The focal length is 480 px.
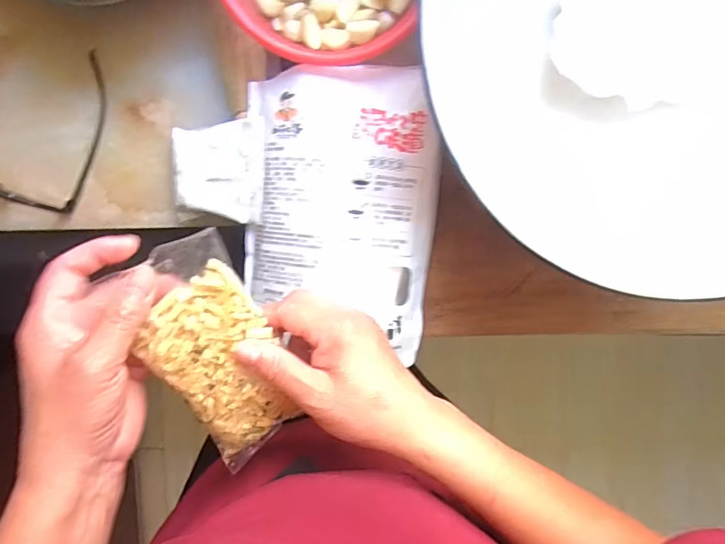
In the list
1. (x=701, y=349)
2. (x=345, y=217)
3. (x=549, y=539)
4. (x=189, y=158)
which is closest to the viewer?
(x=549, y=539)

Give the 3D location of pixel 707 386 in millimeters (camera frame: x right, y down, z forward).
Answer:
(970, 322, 1348)

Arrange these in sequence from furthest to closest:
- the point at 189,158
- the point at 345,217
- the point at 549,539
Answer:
1. the point at 189,158
2. the point at 345,217
3. the point at 549,539

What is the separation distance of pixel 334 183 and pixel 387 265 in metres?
0.076

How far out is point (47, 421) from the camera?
0.778ft

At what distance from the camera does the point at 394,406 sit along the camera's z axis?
10.69 inches

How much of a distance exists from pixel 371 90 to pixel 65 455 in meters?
0.305

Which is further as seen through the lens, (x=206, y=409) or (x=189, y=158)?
(x=189, y=158)

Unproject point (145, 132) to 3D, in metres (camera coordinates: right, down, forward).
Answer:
(-0.195, -0.125, 0.430)

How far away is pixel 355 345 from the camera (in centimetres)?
27.5

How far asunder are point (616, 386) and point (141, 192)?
4.541 ft

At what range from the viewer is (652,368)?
1363 mm

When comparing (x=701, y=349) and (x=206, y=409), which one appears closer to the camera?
(x=206, y=409)

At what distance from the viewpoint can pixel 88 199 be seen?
1.432 ft

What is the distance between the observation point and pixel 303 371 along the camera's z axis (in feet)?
0.912

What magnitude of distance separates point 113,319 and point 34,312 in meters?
0.046

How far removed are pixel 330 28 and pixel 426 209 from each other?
0.157 m

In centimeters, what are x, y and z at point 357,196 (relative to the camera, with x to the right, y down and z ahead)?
(-0.4, -5.7, 36.3)

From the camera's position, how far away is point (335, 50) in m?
0.365

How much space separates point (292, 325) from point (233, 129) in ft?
0.623

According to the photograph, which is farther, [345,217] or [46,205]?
[46,205]

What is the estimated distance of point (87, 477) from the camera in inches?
9.65

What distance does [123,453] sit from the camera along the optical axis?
27.1 centimetres
